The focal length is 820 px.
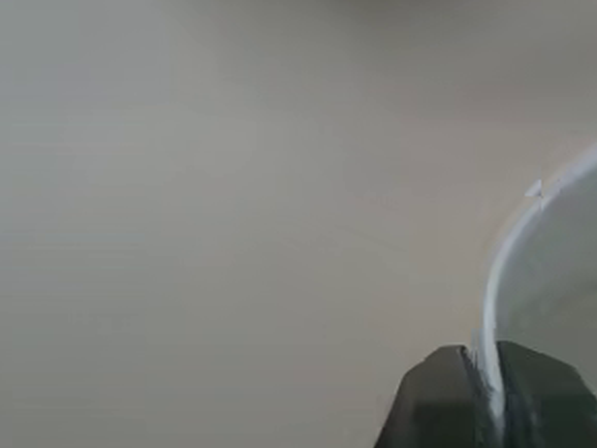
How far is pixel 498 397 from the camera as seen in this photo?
77 millimetres

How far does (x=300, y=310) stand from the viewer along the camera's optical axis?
0.16m

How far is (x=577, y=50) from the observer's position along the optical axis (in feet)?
0.58

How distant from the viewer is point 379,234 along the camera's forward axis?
0.549ft

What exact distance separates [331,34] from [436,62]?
2.3 cm

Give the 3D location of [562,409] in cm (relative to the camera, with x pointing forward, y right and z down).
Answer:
(7.2, 2.4, 1.7)

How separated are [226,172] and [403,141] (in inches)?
1.45

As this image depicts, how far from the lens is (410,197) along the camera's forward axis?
16.9 centimetres

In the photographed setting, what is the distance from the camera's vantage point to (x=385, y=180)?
169 mm

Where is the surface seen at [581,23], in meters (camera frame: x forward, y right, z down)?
(0.177, 0.062, -0.044)

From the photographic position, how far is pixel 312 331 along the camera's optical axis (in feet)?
0.54

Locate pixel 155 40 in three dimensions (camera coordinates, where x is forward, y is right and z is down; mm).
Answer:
(172, -28, -36)

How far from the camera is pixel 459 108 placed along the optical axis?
172 millimetres

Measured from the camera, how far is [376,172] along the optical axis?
0.17 metres
